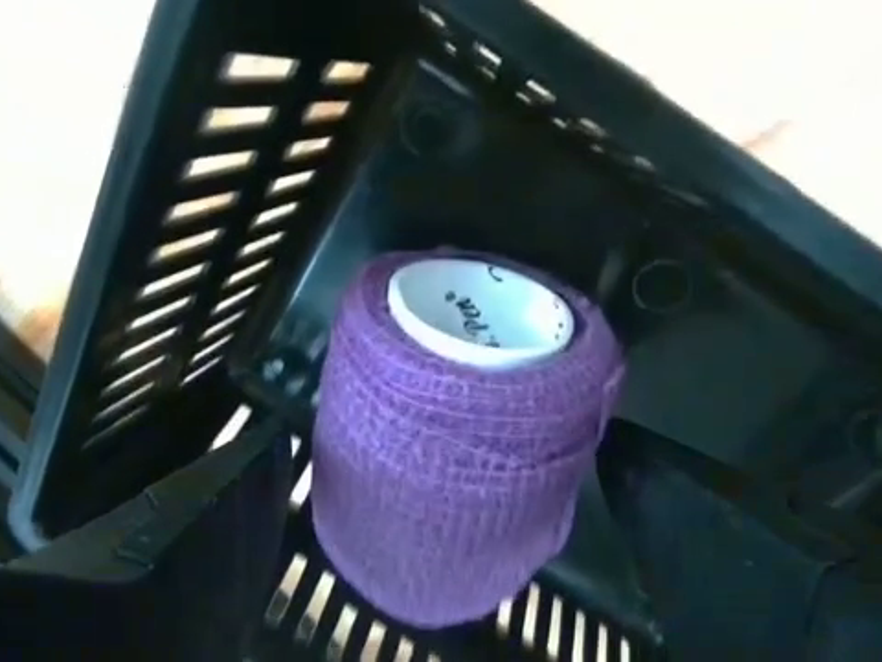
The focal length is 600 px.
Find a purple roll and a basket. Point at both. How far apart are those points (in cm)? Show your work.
Purple roll: pixel (463, 438), depth ≈ 8.2 cm
Basket: pixel (225, 221), depth ≈ 9.2 cm
Gap in the image plane ≈ 4.8 cm
Depth gap = 9.2 - 8.2 = 1.0 cm
Distance = √(gap in the image plane² + depth gap²) = √(4.8² + 1.0²) = 4.9 cm
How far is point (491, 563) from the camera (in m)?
0.10
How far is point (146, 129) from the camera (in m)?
0.06
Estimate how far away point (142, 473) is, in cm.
11.8
